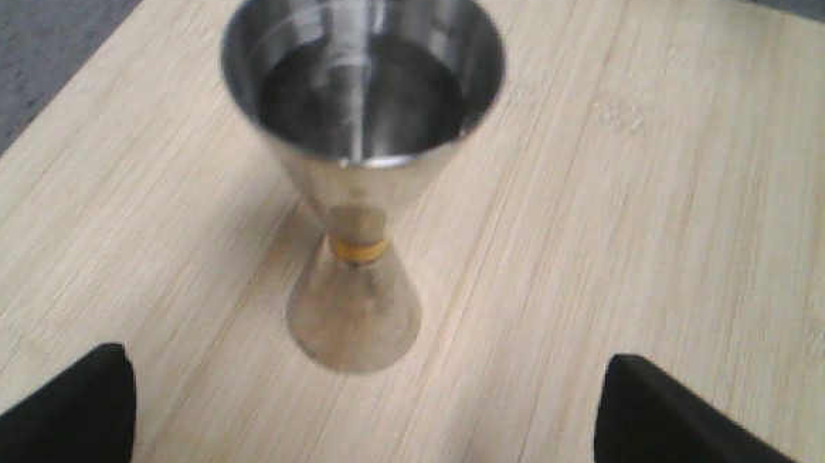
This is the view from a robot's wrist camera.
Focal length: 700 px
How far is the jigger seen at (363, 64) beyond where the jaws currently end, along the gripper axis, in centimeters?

4.3

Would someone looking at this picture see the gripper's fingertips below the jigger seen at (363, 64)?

yes

